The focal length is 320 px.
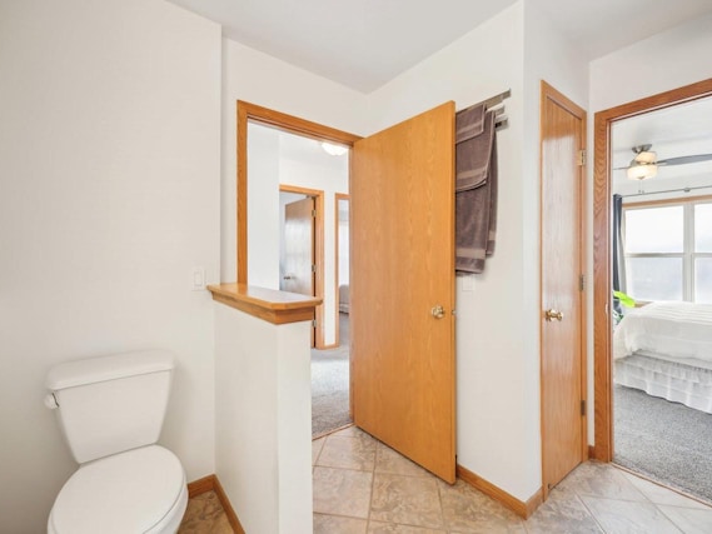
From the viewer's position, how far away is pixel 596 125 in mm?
1962

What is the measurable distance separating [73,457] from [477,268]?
1.96 m

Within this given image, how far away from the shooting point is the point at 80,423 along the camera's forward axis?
3.95 feet

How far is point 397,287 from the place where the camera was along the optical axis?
79.6 inches

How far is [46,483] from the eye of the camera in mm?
1317

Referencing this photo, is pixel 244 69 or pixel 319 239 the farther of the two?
pixel 319 239

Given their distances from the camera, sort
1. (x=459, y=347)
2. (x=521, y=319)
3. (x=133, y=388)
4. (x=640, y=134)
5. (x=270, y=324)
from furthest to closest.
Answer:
(x=640, y=134) > (x=459, y=347) > (x=521, y=319) > (x=133, y=388) > (x=270, y=324)

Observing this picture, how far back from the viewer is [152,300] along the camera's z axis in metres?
1.54

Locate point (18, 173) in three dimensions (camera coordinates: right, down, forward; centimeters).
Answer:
(-134, -37, 126)

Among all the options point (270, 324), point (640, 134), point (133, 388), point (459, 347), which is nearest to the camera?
point (270, 324)

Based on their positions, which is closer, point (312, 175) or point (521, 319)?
point (521, 319)

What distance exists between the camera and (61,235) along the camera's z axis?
1341 millimetres

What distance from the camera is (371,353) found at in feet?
7.39

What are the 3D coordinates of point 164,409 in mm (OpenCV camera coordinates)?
(-817, 608, 1370)

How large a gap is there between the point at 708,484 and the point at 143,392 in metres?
2.86

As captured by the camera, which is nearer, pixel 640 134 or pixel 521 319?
pixel 521 319

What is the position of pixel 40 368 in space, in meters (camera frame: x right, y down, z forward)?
(-1.29, 0.41, 1.30)

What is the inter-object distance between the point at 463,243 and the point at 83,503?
1830 millimetres

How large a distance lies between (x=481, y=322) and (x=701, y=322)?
2550mm

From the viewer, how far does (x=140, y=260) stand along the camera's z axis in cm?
151

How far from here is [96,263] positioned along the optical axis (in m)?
1.41

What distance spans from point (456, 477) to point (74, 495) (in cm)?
171

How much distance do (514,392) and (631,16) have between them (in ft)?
6.36
